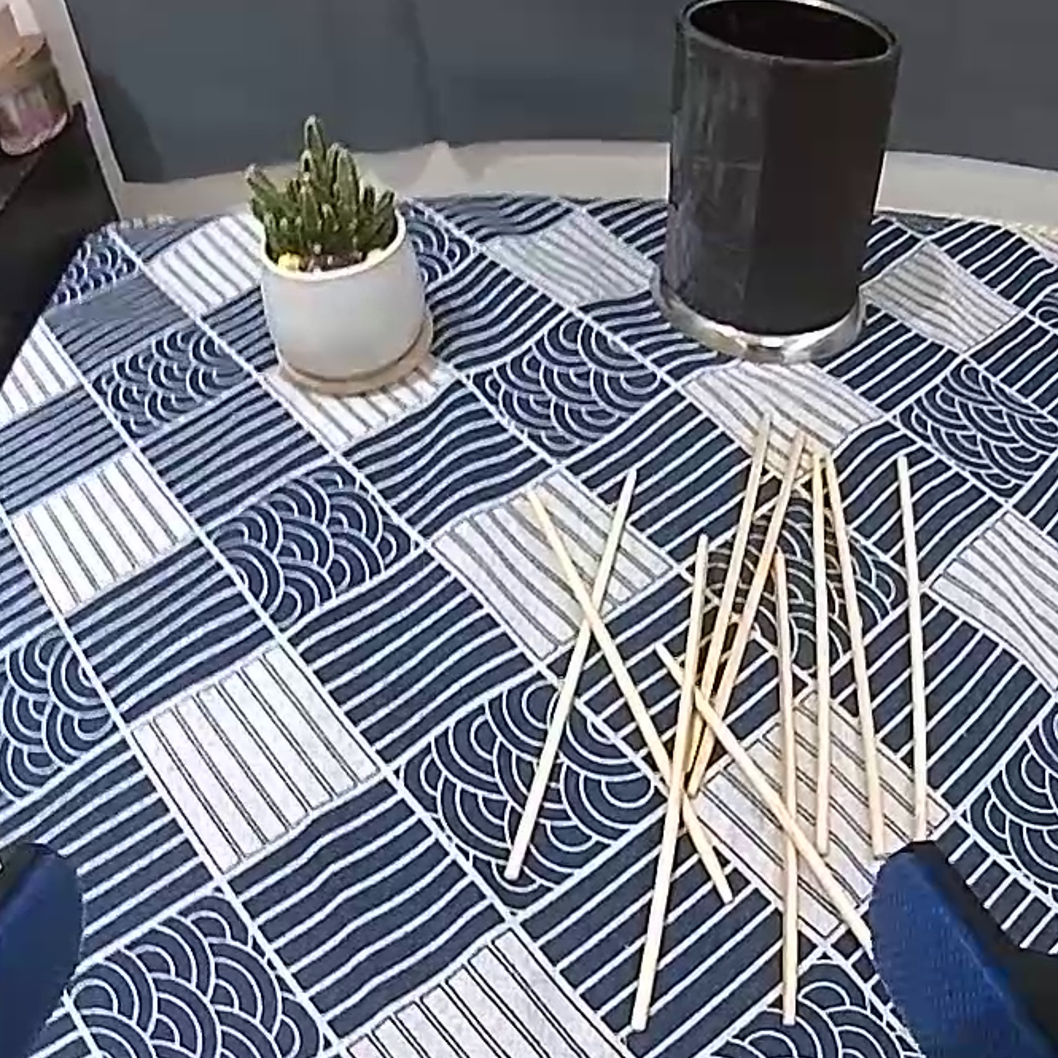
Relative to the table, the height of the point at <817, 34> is 14.3 centimeters.
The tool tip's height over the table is 20.0 centimeters.
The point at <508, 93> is 4.4 centimeters above the table.
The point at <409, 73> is 6.2 centimeters above the table.
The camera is 32.5 centimeters above the table.
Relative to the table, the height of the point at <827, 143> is 12.2 centimeters.
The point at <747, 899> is 0.0 centimeters above the table.
